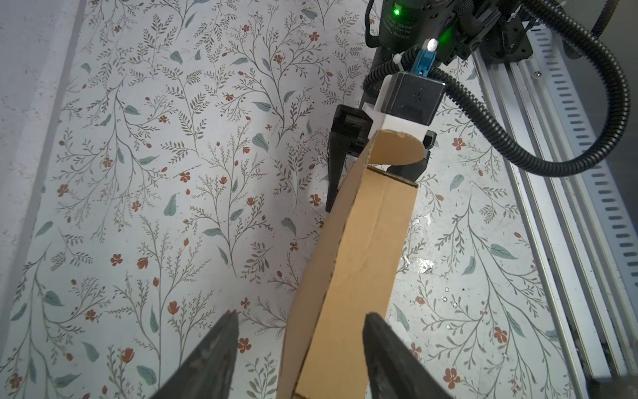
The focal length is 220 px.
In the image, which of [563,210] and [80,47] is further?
[80,47]

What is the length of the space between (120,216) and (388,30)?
15.79 inches

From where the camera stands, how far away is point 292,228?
0.310 meters

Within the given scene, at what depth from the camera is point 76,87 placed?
38.2 cm

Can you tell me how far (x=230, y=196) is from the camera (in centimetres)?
32.4

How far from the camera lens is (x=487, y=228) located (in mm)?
299

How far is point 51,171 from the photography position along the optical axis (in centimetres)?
34.8

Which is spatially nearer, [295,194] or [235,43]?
[295,194]

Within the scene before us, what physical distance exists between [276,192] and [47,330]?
1.137 ft

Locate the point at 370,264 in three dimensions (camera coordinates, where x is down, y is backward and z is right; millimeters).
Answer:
(41, -144, 43)

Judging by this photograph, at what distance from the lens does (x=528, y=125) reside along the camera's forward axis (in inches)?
13.31

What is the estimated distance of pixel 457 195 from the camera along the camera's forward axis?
0.313m

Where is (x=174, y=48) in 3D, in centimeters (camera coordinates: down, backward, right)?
(-24.5, -39.1, -22.5)

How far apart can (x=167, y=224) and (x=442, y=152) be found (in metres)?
0.411

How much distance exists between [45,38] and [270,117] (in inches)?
17.95

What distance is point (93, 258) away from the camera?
313 mm

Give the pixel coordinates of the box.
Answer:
(359, 258)

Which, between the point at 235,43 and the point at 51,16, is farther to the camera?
the point at 51,16
